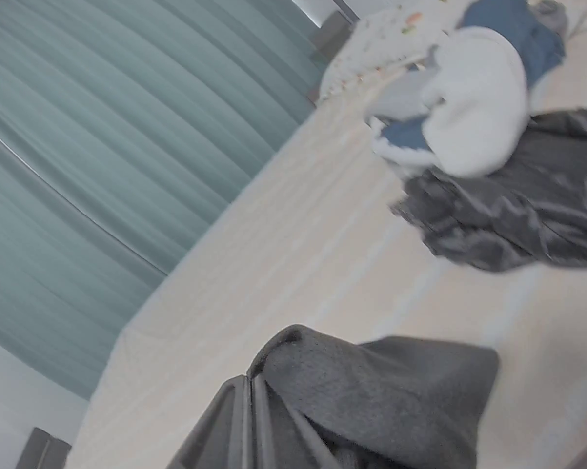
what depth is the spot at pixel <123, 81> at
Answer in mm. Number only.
1022
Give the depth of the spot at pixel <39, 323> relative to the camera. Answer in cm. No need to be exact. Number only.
120
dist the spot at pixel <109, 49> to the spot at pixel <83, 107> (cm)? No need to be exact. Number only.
35
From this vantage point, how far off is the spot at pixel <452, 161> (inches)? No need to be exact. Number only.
8
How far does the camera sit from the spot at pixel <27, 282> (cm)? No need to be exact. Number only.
111
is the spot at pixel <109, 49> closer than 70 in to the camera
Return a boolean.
true
